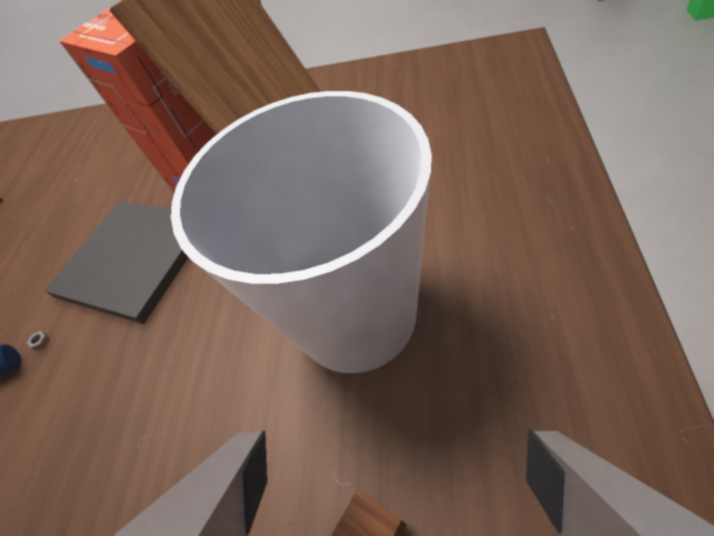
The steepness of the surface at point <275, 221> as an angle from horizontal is 82°.
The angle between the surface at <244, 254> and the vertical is 8°.
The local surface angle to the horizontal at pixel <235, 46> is 61°.
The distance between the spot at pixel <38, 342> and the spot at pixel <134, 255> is 7.4 cm.
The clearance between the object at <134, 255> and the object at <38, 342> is 2.3 cm.
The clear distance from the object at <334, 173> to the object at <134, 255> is 9.0 cm.
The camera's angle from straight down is 37°.
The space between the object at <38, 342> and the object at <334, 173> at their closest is 15.7 cm.
